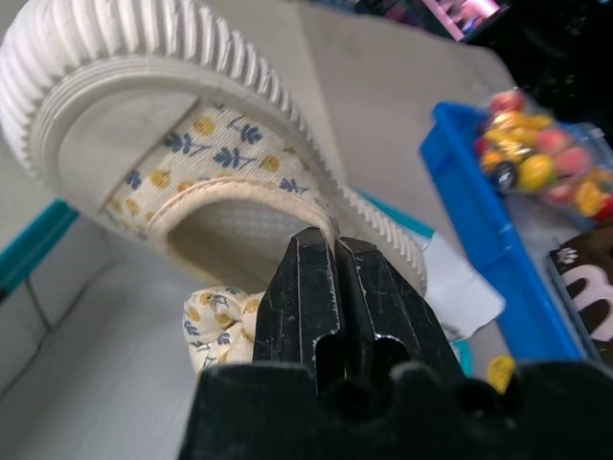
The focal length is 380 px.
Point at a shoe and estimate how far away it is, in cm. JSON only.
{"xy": [141, 107], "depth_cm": 9.5}
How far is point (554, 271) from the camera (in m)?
0.314
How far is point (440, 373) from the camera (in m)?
0.063
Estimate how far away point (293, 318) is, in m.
0.064
